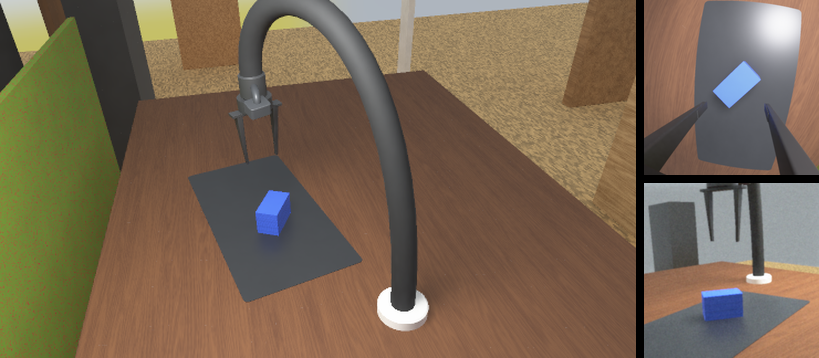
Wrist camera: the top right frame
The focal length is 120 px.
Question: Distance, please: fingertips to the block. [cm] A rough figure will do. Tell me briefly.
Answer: Distance from the fingertips to the block: 12 centimetres.

